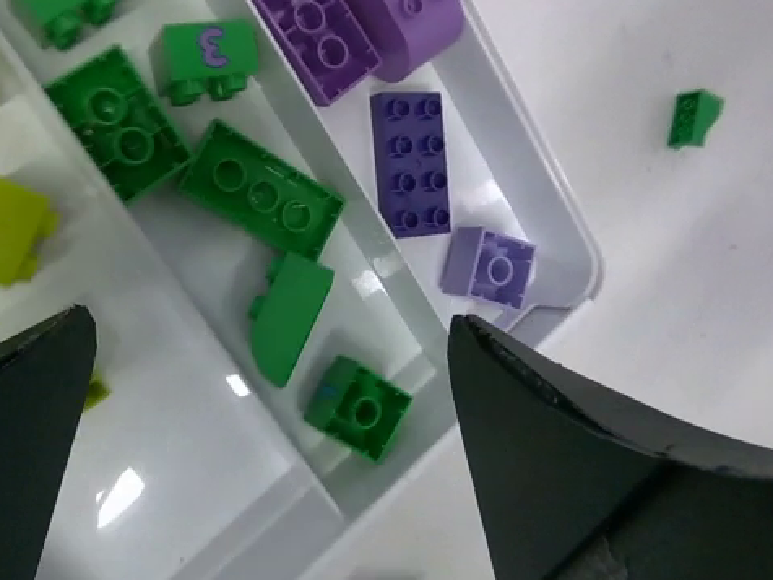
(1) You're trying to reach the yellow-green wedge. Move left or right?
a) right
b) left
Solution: b
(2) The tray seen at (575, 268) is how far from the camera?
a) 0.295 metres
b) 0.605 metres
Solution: a
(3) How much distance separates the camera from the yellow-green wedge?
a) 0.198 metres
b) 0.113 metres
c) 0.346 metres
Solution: a
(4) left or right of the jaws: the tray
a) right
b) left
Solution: a
